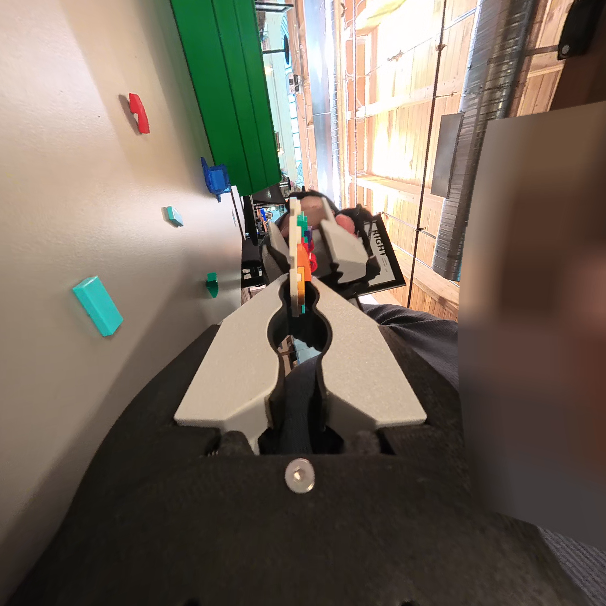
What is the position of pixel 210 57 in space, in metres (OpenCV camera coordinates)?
(-0.124, -0.328, 0.339)

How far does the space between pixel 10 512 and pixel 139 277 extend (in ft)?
0.253

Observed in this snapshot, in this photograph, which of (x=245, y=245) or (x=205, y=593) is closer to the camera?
(x=205, y=593)

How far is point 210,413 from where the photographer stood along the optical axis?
0.065 m

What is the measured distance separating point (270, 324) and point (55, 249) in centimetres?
6.3

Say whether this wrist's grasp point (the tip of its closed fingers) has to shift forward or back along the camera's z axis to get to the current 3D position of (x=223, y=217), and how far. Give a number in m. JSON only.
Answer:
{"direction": "forward", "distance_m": 0.228}

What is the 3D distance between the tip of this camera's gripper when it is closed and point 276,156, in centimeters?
33.6

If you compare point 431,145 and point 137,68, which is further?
point 431,145

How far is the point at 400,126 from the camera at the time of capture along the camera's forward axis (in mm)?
4383

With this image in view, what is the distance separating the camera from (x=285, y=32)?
4.986 m

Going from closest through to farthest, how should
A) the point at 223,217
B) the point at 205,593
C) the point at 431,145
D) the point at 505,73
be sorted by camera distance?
the point at 205,593, the point at 223,217, the point at 505,73, the point at 431,145

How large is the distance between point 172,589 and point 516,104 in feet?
9.443

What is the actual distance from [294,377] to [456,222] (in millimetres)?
2794

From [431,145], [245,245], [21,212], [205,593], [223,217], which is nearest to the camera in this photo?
[205,593]

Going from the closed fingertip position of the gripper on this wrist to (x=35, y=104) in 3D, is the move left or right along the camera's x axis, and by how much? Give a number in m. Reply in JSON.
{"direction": "left", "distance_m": 0.073}

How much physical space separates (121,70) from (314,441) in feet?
0.892

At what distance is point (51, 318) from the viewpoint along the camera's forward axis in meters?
0.060

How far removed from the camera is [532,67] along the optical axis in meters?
1.987

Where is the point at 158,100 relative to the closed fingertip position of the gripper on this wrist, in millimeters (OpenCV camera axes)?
(-103, -129, 29)

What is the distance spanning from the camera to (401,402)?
68 millimetres

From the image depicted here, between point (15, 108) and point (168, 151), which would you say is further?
point (168, 151)

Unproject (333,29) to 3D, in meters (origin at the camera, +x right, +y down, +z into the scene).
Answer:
(0.529, -4.748, 4.419)

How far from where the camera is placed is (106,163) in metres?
0.098

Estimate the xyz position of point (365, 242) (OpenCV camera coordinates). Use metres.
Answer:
(0.184, -0.175, 0.742)

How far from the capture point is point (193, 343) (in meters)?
0.087

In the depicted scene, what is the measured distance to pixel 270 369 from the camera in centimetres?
7.7

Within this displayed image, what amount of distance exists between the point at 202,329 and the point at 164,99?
7.15 inches
